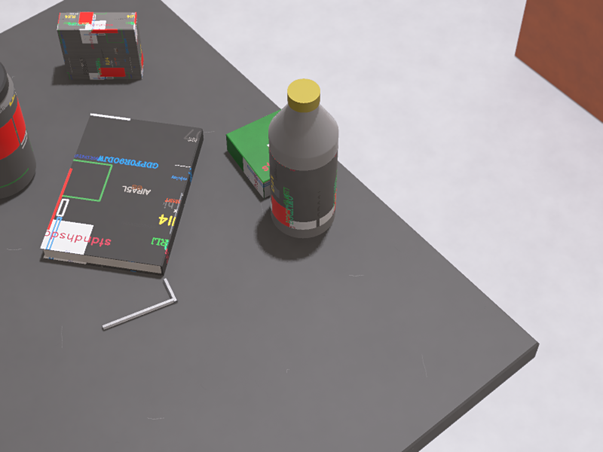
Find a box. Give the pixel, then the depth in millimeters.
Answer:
[101,45], 1234 millimeters

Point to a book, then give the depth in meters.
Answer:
(124, 194), 1.159 meters

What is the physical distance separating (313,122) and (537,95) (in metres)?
1.27

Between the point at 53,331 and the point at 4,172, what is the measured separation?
176 mm

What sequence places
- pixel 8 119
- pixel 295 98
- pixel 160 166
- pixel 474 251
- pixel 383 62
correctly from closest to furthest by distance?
pixel 295 98 → pixel 8 119 → pixel 160 166 → pixel 474 251 → pixel 383 62

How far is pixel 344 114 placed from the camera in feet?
7.15

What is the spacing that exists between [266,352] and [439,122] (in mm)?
1179

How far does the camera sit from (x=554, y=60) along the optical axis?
217.8 centimetres

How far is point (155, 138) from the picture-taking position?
1203 mm

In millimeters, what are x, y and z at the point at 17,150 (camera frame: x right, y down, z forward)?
(-285, -76, 1138)

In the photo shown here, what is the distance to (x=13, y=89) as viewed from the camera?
1.10m

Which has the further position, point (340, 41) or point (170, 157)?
point (340, 41)

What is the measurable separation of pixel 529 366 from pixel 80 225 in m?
0.96

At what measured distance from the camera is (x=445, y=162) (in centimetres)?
211.0

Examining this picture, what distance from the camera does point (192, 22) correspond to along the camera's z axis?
2325mm

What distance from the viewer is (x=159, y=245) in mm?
1121

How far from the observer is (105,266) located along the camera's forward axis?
3.698 feet

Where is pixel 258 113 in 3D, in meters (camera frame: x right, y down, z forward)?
(-0.048, -0.124, 1.249)

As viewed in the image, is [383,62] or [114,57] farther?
[383,62]
